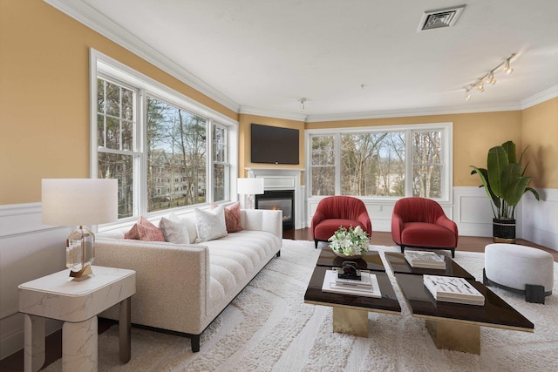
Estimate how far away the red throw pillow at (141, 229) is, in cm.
224.8
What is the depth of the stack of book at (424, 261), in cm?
243.2
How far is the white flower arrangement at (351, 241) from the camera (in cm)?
245.3
